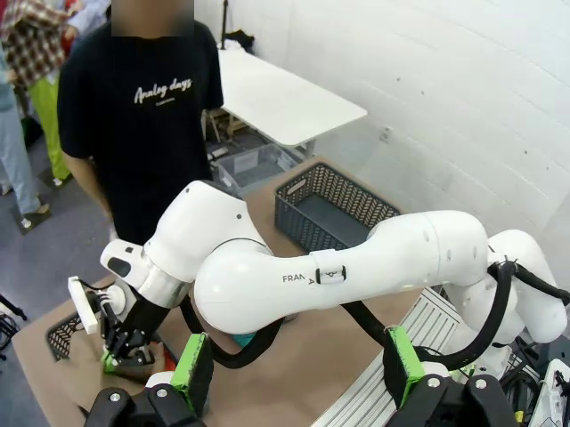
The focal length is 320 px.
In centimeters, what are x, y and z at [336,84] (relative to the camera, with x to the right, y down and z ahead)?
(36.9, -89.8, 212.5)

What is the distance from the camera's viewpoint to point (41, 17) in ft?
3.873

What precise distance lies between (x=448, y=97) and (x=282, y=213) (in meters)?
1.371

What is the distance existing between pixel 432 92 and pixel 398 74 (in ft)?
0.795

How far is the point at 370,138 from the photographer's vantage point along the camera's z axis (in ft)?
7.026

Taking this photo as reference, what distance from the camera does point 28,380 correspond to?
19.54 inches

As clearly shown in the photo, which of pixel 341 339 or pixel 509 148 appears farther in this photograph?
pixel 509 148

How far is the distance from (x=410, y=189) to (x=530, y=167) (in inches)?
33.58

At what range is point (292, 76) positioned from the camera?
1716 millimetres

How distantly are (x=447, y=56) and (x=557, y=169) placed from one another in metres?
0.872

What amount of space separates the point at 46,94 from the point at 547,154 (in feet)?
10.047

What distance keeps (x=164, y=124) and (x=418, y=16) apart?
5.130ft

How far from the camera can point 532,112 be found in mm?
1267

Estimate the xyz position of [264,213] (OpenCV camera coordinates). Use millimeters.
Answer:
(-55, -1, 956)

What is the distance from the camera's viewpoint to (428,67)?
1.597 meters

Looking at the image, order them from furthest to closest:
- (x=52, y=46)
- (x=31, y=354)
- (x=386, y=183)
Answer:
(x=386, y=183) > (x=52, y=46) > (x=31, y=354)

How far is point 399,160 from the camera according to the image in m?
2.050

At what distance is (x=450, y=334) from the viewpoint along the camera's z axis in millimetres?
883

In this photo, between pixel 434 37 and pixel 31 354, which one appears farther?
pixel 434 37

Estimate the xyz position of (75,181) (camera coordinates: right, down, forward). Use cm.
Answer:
(-160.9, -24.2, 213.3)

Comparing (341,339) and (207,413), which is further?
(341,339)

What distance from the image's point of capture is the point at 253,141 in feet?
8.859

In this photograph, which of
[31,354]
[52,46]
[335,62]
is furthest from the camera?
[335,62]
